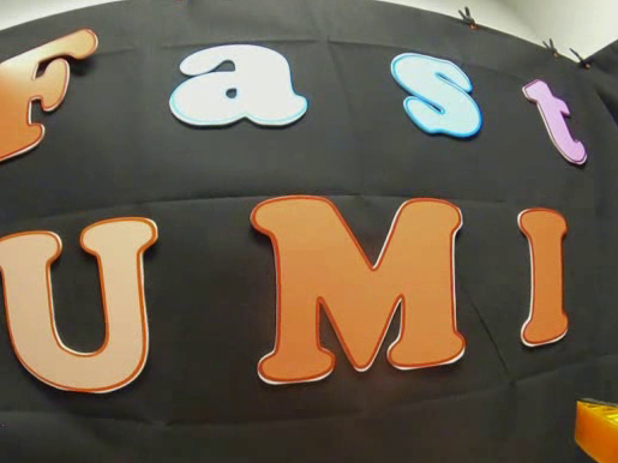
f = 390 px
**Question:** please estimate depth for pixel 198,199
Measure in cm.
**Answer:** About 56.5 centimetres.

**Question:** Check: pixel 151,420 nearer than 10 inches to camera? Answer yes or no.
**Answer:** No.

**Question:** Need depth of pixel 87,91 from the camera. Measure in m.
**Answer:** It's roughly 0.564 metres from the lens.

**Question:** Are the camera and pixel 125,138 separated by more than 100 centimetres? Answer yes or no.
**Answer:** No.

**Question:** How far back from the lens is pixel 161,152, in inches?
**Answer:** Pixel 161,152 sits about 22.3 inches away.

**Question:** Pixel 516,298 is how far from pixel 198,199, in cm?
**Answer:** 59.7 centimetres or so.

